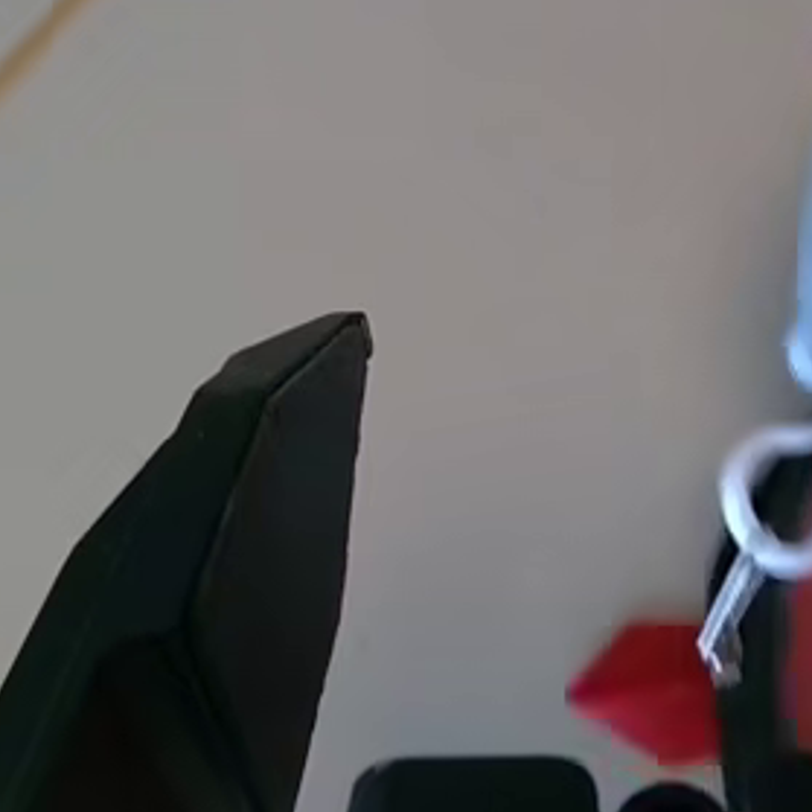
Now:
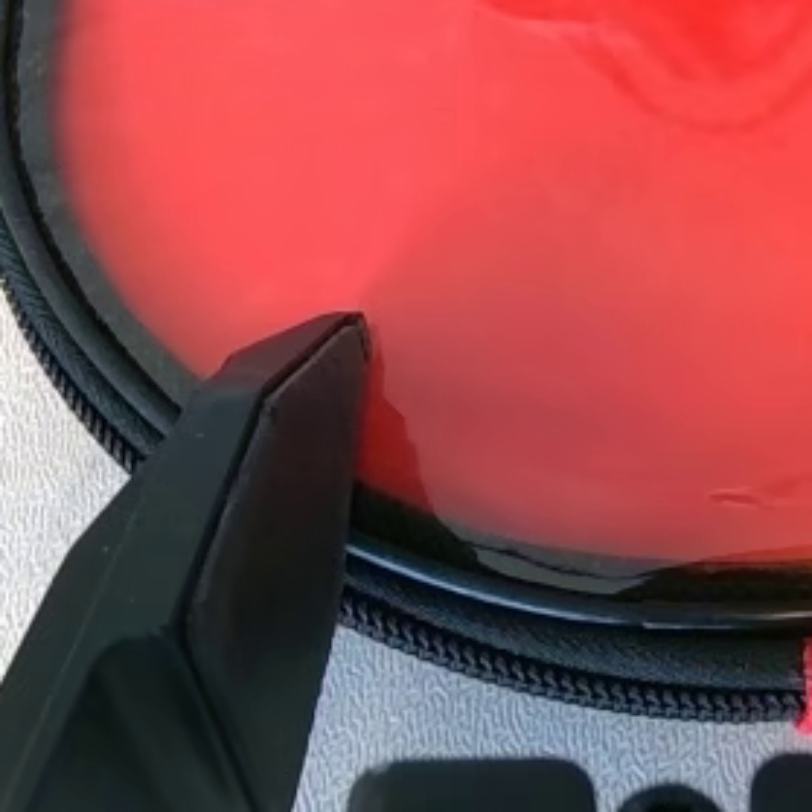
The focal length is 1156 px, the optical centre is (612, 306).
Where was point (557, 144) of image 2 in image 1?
out of view
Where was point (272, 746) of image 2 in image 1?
on the gripper
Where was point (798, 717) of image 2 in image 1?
out of view
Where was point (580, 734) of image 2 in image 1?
out of view
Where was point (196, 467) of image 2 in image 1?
on the gripper
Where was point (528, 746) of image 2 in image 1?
out of view
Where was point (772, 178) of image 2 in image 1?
out of view
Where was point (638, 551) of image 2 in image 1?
out of view
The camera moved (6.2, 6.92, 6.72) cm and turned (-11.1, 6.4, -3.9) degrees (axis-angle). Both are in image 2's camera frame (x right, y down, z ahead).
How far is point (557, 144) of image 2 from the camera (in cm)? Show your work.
Same point in image 1: out of view, so can't triangulate
Depth by eye ≈ 13.7 cm
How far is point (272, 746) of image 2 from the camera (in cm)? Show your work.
Same point in image 1: it moves with the camera, so can't triangulate
Depth by eye ≈ 8.8 cm
